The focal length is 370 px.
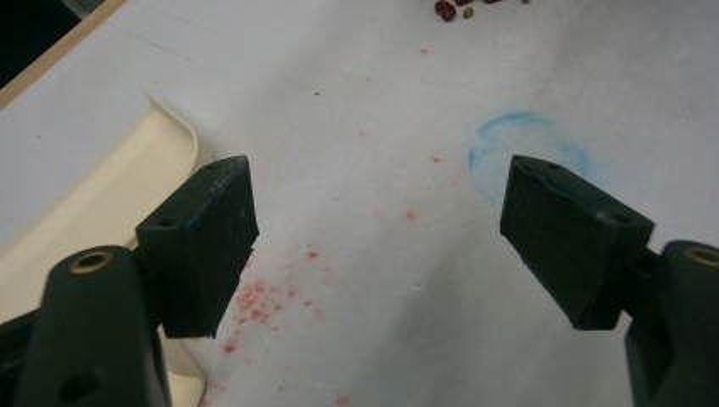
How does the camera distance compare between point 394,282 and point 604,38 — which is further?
point 604,38

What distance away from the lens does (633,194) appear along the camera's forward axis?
13.4cm

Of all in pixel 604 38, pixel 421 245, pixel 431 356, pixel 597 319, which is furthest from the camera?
pixel 604 38

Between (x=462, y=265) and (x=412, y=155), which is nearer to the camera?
(x=462, y=265)

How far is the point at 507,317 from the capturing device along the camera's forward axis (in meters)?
0.127

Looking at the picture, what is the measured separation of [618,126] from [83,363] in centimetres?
18.1

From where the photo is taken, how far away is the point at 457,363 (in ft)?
0.410

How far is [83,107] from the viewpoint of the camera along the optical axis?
0.278 metres

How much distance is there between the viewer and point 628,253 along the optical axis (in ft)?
0.238

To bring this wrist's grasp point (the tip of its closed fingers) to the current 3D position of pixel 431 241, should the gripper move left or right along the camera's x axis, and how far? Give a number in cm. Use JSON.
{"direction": "right", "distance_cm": 2.4}

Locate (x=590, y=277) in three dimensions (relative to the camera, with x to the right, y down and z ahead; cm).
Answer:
(4.9, 1.5, 7.7)

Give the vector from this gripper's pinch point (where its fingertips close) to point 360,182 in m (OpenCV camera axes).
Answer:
(-0.004, -0.005, 0.064)

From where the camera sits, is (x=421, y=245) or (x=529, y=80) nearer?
(x=421, y=245)

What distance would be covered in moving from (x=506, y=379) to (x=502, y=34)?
0.533ft

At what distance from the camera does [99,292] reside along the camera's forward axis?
0.063 metres

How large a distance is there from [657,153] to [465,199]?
7.3cm

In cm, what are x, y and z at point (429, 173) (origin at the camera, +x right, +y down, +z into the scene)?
(3.1, -1.3, 16.3)

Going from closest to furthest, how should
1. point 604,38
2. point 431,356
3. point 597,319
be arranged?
point 597,319 < point 431,356 < point 604,38

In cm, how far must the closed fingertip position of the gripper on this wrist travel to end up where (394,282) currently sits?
5.2

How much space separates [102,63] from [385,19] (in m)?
0.243

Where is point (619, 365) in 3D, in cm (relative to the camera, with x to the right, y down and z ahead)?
(8.0, 5.0, 11.2)

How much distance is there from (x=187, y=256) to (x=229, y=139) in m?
0.152

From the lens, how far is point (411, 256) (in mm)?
148

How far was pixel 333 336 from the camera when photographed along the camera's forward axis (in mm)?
142

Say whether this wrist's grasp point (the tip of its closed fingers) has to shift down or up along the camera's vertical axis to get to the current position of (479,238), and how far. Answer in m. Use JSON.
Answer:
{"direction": "down", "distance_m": 0.018}

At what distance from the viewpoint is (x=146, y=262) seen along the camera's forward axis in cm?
7.4
